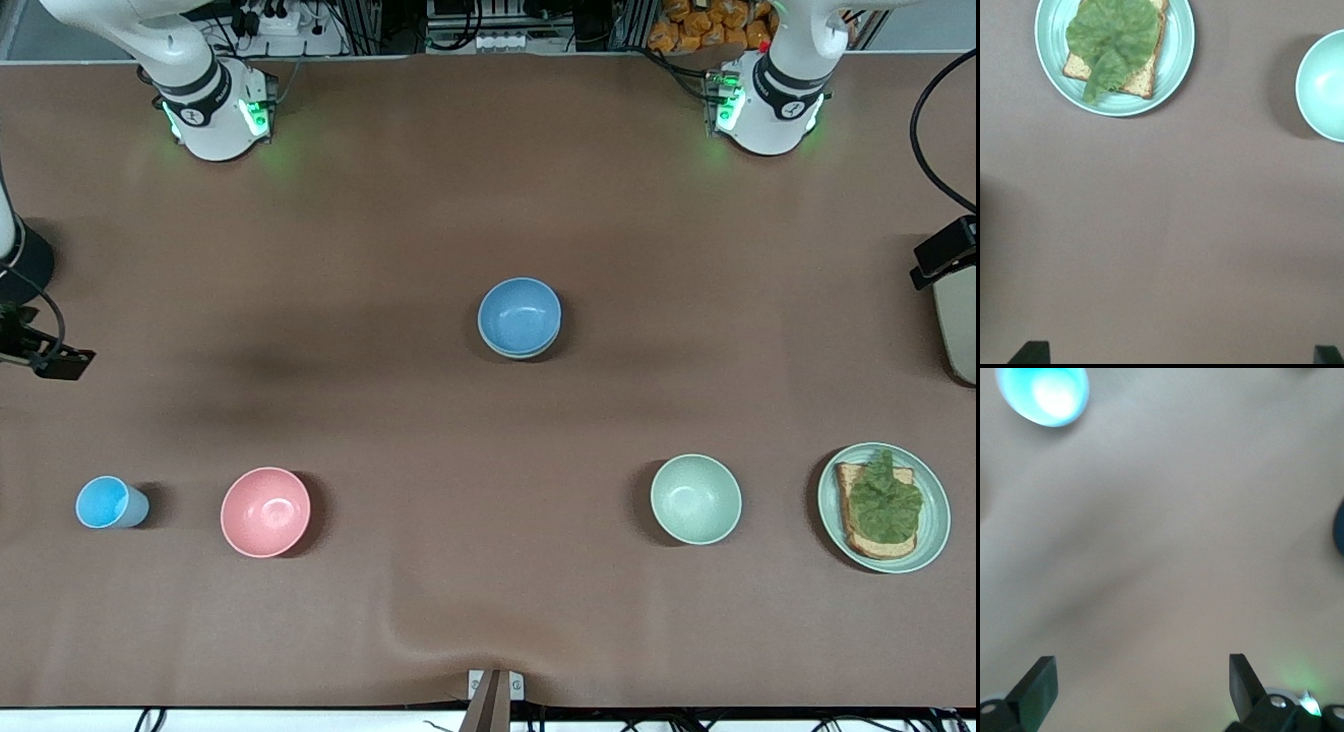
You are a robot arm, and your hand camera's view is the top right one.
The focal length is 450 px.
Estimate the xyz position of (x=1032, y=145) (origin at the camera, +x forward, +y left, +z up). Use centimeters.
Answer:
(62.7, 17.3, 4.8)

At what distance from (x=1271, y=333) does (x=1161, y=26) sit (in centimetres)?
44.7

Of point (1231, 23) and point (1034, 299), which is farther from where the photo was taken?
point (1034, 299)

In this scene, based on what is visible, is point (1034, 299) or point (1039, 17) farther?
point (1034, 299)

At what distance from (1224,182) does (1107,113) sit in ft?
0.589

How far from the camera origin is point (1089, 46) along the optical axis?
571mm

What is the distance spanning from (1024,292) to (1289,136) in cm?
43.4

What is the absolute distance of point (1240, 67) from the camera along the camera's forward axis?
22.99 inches

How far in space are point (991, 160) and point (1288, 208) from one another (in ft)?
1.343

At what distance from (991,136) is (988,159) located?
0.032 metres

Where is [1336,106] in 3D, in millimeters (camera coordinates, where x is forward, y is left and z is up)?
(566, -228, 99)

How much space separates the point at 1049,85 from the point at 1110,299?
30.7 centimetres

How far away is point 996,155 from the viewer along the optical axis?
0.634m

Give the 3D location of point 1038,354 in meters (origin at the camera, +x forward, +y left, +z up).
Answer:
(0.143, 0.039, -0.055)

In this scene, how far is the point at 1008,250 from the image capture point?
0.651 meters

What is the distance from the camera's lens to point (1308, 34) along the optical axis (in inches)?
22.39

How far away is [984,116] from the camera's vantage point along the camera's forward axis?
2.060 ft

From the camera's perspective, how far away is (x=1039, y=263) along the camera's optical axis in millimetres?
648

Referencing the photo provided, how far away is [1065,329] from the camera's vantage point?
0.658 m

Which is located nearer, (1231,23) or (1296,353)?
(1231,23)

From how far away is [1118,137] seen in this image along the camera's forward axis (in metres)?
0.613
